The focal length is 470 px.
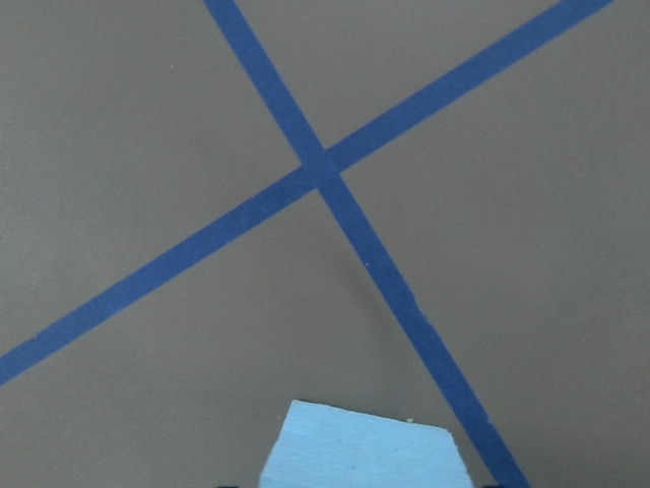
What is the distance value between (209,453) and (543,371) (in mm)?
130

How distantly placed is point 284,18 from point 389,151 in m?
0.064

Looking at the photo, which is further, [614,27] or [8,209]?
[8,209]

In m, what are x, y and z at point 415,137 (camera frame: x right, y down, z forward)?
(0.033, -0.040, 0.174)

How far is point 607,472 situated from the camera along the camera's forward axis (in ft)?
0.557

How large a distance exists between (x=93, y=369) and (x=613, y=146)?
214 millimetres

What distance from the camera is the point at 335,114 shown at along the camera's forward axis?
0.176 metres

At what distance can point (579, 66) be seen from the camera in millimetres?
167

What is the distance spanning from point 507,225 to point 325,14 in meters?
0.103

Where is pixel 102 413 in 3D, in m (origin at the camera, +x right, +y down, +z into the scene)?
(-0.089, 0.067, 0.188)

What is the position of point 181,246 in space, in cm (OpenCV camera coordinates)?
(-5.6, 0.0, 18.3)

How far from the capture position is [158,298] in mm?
185

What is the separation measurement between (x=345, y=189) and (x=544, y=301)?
83 mm

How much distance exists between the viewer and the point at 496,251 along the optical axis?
0.172 metres

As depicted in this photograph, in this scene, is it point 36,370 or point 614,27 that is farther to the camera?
point 36,370

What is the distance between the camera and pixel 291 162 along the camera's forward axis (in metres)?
0.178

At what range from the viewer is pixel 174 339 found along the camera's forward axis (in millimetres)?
184

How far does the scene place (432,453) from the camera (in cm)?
15.1

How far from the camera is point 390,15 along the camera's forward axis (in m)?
0.173
